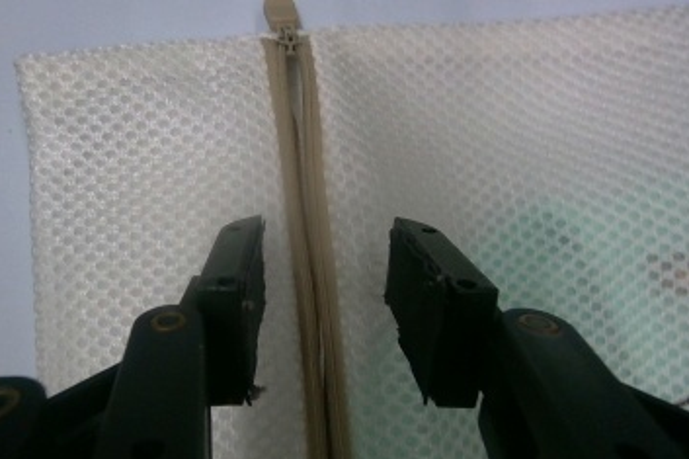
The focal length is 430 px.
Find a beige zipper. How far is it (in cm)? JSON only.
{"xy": [289, 53], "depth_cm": 13.6}
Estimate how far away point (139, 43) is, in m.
0.137
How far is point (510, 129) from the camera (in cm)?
13.9
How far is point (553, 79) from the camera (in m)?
0.140
